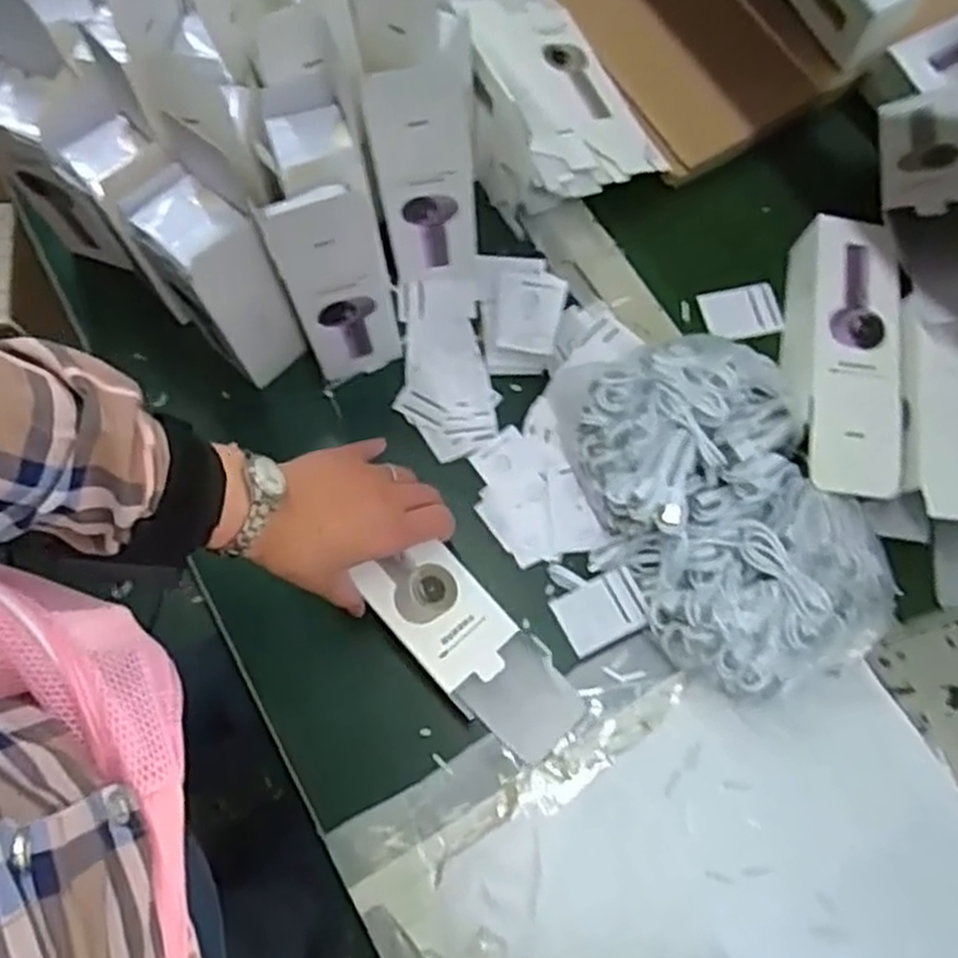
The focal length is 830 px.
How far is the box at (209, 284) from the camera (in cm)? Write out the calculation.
Endpoints: (154, 178), (291, 366)
Physical size ≈ 17.4 cm
Size in the image = √((291 − 154)² + (366 − 178)²) = 233 px
Depth = focal length × physical size / size in the image = 830 × 17.4 / 233 = 62.0 cm
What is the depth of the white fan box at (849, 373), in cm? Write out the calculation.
Endpoints: (840, 217), (845, 495)
Physical size ≈ 22.5 cm
Size in the image = √((845 − 840)² + (495 − 217)²) = 278 px
Depth = focal length × physical size / size in the image = 830 × 22.5 / 278 = 67.2 cm
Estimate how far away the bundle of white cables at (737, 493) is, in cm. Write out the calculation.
Endpoints: (624, 356), (814, 673)
Physical size ≈ 27.8 cm
Size in the image = √((814 − 624)² + (673 − 356)²) = 370 px
Depth = focal length × physical size / size in the image = 830 × 27.8 / 370 = 62.4 cm
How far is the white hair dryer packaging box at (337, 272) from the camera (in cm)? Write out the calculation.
Endpoints: (305, 191), (376, 370)
Physical size ≈ 14.4 cm
Size in the image = √((376 − 305)² + (370 − 191)²) = 193 px
Depth = focal length × physical size / size in the image = 830 × 14.4 / 193 = 61.9 cm
